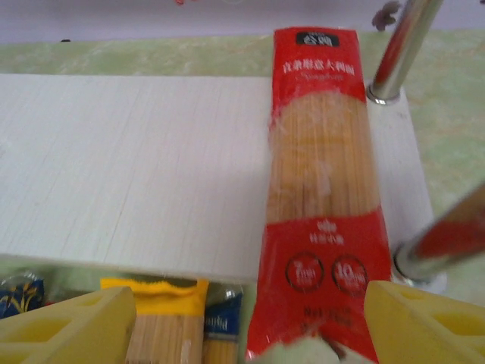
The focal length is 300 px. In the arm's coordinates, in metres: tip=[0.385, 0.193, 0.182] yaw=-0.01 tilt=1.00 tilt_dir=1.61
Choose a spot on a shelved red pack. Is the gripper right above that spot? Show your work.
Shelved red pack: pixel (326, 248)
Where the gripper would land: (262, 327)
Gap right in the image ≈ 0.039 m
Gap up in the image ≈ 0.037 m
Image right, in the arm's axes = (cos(yaw), sin(yaw)) = (cos(-0.01), sin(-0.01)) = (1.000, -0.010)
Image up, in the arm's axes = (-sin(yaw), cos(yaw)) = (0.010, 1.000)
Move = gap right × image right + gap up × image up = 0.039 × (1.000, -0.010) + 0.037 × (0.010, 1.000) = (0.039, 0.037) m
New position = tip + move = (0.385, 0.193) + (0.039, 0.037) = (0.424, 0.230) m
Distance to move = √(0.039² + 0.037²) = 0.054 m
Lined up (within 0.02 m)? 0.054 ≥ 0.02, so no
